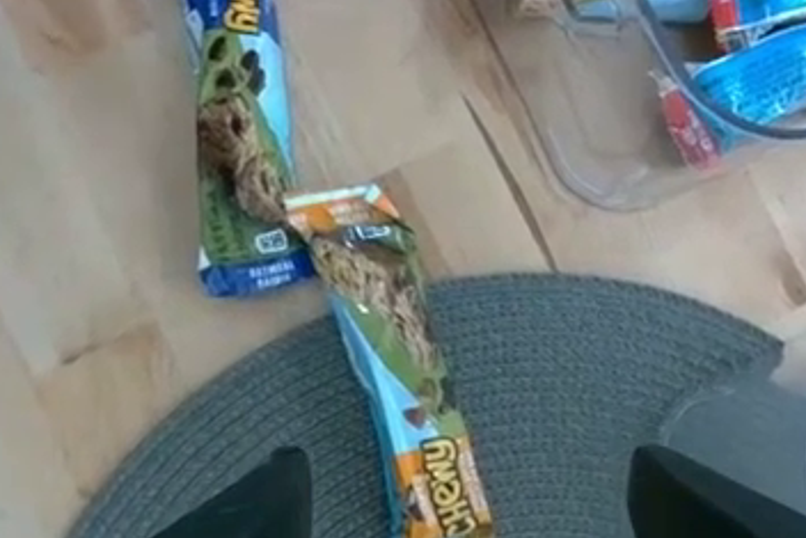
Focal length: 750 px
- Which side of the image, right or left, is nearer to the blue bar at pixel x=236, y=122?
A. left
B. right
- A
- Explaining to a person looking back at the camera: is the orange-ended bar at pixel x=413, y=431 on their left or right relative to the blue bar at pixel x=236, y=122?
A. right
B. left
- B
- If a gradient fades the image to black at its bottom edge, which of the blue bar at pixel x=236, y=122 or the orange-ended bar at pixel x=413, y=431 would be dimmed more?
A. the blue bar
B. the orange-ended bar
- B
